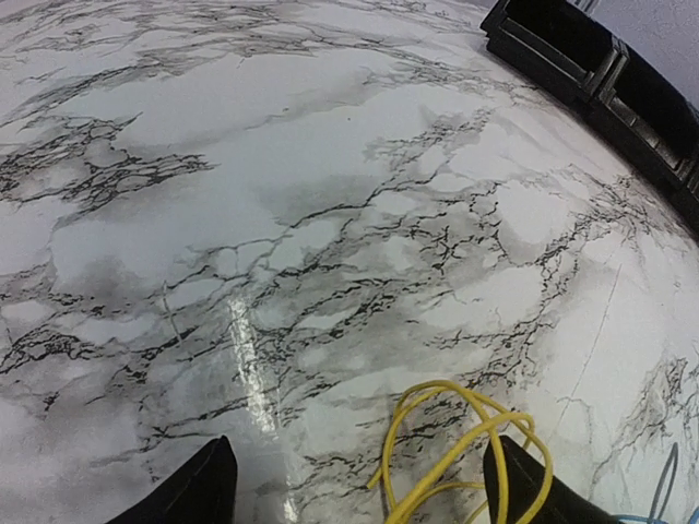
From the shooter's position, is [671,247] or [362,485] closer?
[362,485]

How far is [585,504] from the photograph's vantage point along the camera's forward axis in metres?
0.054

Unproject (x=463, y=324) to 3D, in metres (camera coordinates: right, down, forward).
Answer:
(0.043, 0.022, 0.142)

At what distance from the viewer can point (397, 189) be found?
169mm

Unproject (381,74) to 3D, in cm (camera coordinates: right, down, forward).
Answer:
(1.7, -12.9, 22.1)

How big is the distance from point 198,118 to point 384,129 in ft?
0.322

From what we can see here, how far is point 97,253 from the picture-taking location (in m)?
0.115

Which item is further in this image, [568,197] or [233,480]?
[568,197]

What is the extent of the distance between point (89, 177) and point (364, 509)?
169mm

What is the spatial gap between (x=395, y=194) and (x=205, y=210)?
0.277ft

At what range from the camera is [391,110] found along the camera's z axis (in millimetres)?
201

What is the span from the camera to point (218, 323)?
0.117 metres

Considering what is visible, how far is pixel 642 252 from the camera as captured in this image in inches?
8.40

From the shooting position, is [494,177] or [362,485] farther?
[494,177]

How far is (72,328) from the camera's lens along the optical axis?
0.329 feet

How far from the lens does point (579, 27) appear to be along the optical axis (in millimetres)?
329

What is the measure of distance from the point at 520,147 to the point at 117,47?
280mm

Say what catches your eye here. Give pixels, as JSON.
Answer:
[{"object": "blue strand", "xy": [655, 501]}]
